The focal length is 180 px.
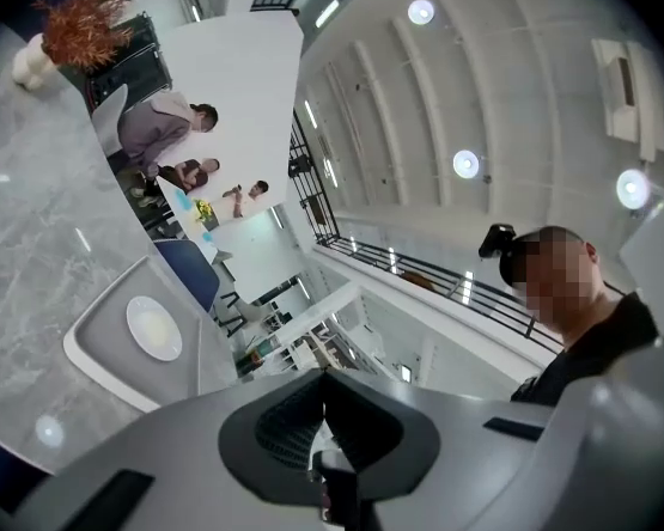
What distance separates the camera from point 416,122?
162.41 inches

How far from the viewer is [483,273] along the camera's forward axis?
13.470 feet

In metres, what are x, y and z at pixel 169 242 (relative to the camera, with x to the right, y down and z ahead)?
(-0.703, -0.115, 0.619)

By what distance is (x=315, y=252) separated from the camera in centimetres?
502.8

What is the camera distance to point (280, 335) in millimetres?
2784

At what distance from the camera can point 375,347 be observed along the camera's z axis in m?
2.277

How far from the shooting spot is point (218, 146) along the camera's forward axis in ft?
7.195

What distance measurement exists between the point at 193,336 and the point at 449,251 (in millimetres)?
5845

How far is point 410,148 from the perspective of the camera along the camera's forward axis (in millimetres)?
4743

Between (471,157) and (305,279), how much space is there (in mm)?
5571

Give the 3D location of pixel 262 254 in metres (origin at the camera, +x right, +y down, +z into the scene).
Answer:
(-2.160, -0.374, 5.420)

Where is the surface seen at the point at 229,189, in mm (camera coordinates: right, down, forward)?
(-1569, -1204, 2467)

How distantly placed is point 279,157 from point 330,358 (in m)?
3.385

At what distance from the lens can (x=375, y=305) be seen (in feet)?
11.590

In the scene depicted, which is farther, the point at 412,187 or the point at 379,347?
the point at 412,187

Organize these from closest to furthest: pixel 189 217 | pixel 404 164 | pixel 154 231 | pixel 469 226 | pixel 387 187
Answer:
pixel 189 217 < pixel 154 231 < pixel 469 226 < pixel 404 164 < pixel 387 187

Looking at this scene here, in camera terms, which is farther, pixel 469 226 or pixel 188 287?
pixel 469 226

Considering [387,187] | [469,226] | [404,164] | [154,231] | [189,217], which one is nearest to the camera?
[189,217]

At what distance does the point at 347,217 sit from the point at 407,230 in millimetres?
2655

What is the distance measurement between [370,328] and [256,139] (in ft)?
11.293

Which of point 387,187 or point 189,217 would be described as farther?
point 387,187

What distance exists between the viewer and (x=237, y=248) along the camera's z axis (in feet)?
16.211

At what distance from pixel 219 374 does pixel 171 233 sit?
2908 millimetres
